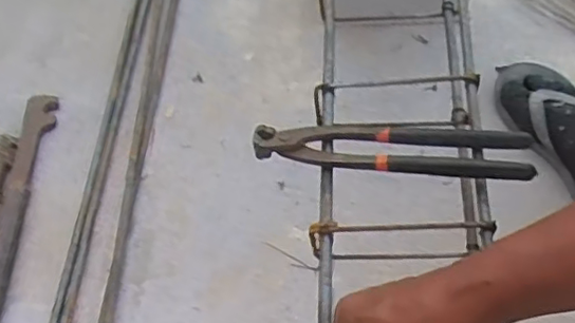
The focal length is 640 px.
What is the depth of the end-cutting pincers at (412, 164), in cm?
51.2
